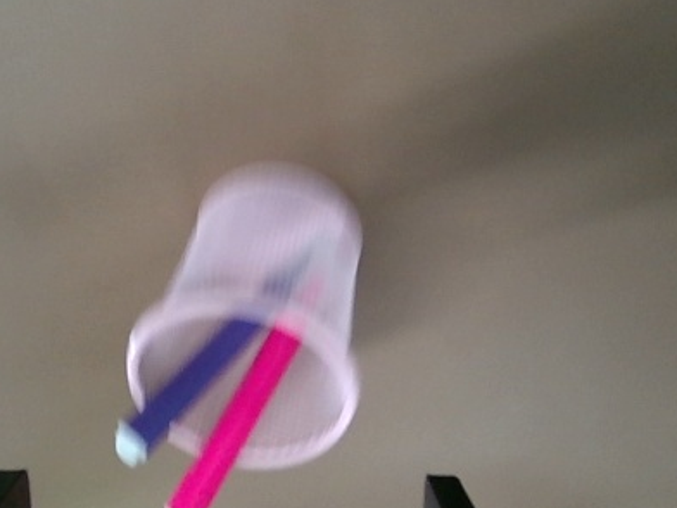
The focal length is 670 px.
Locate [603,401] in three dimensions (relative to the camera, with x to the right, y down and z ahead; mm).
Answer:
(143, 80, 376)

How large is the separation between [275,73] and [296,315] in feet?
0.355

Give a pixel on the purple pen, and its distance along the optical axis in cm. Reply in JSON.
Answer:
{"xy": [192, 386], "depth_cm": 27.1}

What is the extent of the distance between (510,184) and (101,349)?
246 mm

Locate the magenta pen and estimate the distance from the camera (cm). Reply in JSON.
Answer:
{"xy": [237, 425], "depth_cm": 27.8}

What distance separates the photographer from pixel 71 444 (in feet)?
1.435

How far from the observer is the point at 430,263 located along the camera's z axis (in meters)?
0.333

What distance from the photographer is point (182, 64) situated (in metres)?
0.284

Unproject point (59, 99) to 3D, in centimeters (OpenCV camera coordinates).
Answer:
(-12.8, -7.1, 29.6)

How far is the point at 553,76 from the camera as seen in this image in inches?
10.93

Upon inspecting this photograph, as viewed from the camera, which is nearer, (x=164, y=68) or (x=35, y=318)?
(x=164, y=68)

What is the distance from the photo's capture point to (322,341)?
23.7cm

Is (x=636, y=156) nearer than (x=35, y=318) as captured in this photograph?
Yes

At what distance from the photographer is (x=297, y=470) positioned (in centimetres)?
43.2

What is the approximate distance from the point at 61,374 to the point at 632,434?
33.6 centimetres

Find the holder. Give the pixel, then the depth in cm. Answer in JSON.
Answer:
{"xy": [278, 232], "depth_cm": 29.5}

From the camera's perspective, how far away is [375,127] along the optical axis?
29.5 centimetres

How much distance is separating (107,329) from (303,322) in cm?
18.1

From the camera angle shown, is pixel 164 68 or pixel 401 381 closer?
pixel 164 68

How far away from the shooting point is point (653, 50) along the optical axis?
0.269 m
